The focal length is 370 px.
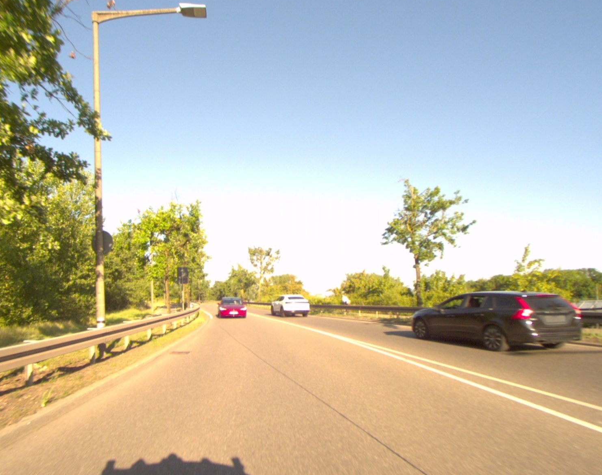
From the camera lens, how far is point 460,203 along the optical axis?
18.5 meters

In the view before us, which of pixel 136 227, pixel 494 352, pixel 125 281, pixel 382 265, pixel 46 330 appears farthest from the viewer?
pixel 382 265

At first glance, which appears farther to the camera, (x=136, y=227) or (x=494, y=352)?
(x=136, y=227)

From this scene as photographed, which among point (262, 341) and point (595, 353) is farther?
point (262, 341)

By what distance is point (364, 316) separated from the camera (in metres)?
25.0

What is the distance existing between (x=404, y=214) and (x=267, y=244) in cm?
3459

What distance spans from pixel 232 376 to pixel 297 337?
6729 mm

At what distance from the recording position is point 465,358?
9.18 m

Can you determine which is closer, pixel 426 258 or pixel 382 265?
pixel 426 258

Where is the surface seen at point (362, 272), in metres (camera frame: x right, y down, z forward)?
(5.87, 3.61, 38.02)

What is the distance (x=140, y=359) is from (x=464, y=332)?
8.33 m

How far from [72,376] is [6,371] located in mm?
2496

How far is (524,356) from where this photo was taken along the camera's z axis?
30.8 ft

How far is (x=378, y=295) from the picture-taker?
1258 inches

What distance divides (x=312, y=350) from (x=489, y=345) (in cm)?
442

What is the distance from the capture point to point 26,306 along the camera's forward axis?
43.2 feet

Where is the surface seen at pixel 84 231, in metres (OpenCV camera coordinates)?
(-9.83, -0.32, 15.84)

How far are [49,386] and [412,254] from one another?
16.5 metres

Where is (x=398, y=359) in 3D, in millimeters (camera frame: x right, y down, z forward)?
(2313, 2960, 8986)

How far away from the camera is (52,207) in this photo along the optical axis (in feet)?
42.7

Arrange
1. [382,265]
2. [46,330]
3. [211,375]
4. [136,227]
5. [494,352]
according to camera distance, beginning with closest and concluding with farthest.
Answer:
1. [211,375]
2. [494,352]
3. [46,330]
4. [136,227]
5. [382,265]

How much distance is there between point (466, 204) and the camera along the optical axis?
18.8 metres

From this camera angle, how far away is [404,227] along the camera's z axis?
62.5ft
